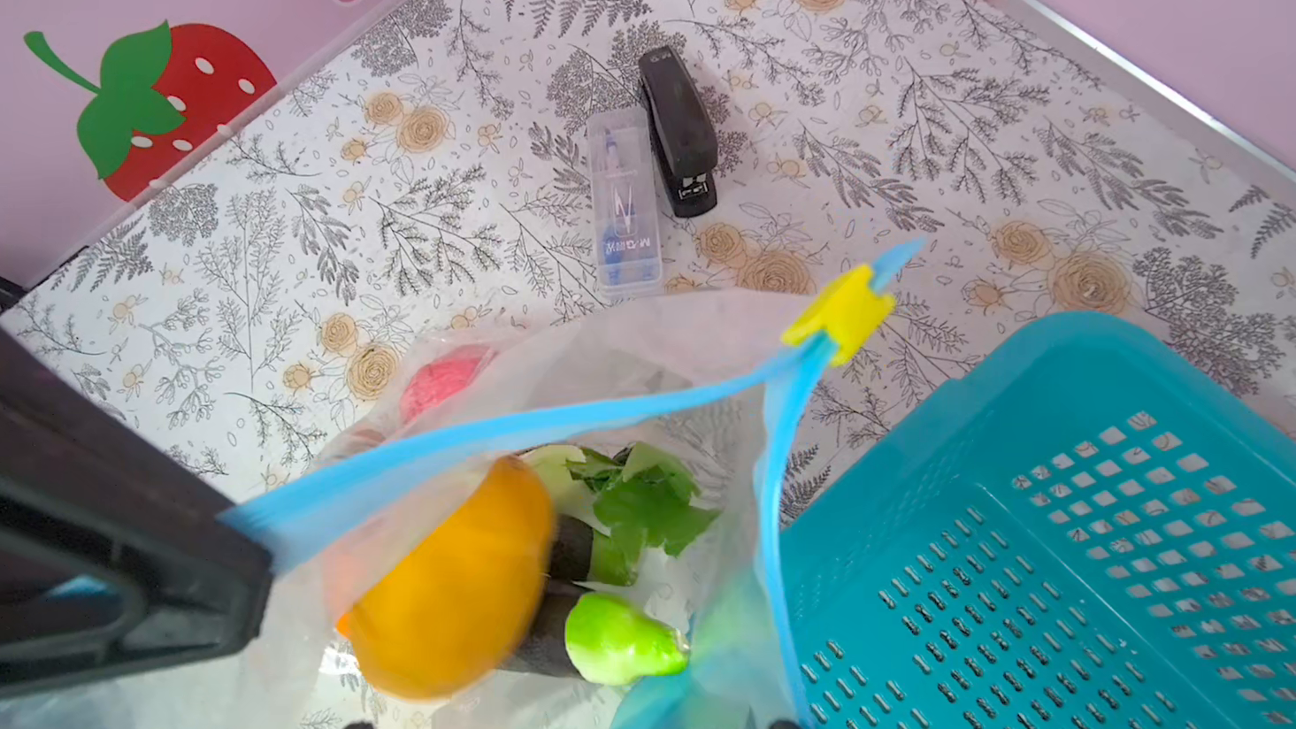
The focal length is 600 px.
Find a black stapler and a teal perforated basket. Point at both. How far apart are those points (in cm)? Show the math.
Black stapler: at (682, 131), depth ≈ 36.1 cm
Teal perforated basket: at (1113, 610), depth ≈ 29.3 cm
Difference across the image ≈ 32.1 cm
Depth difference = 36.1 - 29.3 = 6.8 cm
Total distance = sqrt(difference across the image^2 + depth difference^2) = sqrt(32.1^2 + 6.8^2) = 32.8 cm
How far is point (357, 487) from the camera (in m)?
0.085
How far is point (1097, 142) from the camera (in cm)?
36.2
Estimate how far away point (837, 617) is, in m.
0.311
